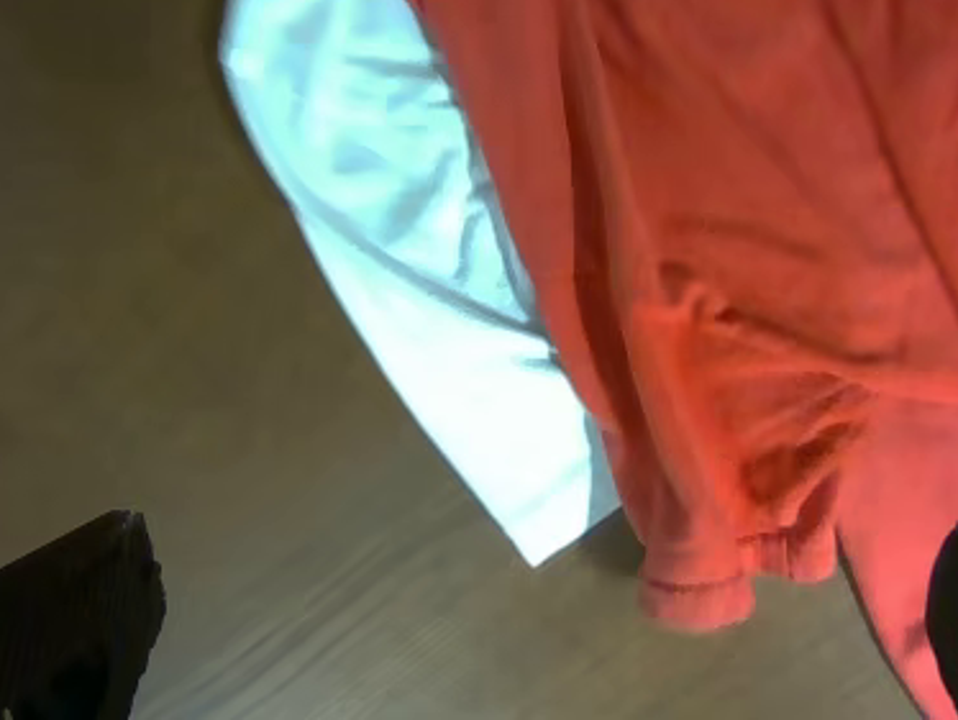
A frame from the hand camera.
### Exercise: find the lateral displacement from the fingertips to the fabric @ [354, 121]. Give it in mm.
67 mm left

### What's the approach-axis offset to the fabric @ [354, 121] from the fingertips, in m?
~0.210 m

